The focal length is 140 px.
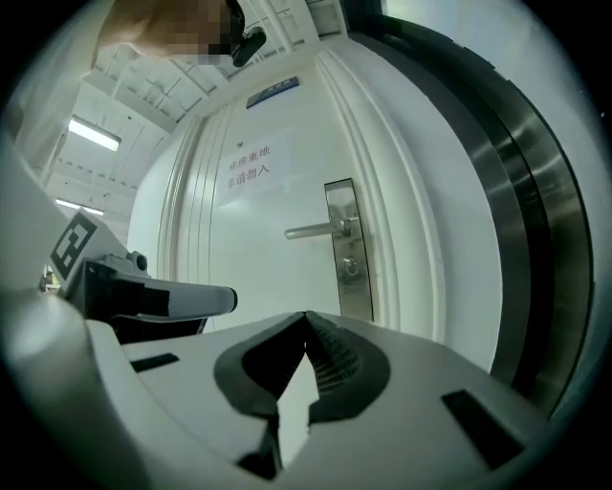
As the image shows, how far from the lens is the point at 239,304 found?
391 mm

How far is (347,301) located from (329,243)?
135 mm

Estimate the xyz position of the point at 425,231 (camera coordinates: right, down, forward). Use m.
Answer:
(0.214, -0.022, 0.217)

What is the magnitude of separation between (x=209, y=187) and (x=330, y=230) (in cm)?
56.7

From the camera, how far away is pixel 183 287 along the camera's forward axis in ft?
0.263

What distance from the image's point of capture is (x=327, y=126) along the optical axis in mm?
378

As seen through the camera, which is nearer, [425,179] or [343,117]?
[425,179]

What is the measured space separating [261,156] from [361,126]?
13.15 inches

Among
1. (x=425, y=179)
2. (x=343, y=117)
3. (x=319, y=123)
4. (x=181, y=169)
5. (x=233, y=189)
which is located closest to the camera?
(x=425, y=179)

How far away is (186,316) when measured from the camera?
0.075 metres

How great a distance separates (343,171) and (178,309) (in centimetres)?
39.5

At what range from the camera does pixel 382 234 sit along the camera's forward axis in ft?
0.857

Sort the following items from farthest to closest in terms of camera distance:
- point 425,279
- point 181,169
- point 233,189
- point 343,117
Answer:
1. point 181,169
2. point 233,189
3. point 343,117
4. point 425,279

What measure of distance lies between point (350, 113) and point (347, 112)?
0.039 ft

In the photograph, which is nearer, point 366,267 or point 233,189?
point 366,267

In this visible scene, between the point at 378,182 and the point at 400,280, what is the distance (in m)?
0.204

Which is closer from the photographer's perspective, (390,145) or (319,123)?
(390,145)

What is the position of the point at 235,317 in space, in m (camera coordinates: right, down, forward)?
(-0.217, 0.228, 0.391)

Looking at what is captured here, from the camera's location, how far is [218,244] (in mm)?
454

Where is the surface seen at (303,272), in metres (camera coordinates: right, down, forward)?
(-0.006, 0.069, 0.341)

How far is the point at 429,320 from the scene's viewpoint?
19.2cm

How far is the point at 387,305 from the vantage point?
241mm

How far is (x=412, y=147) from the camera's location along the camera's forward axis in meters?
0.256
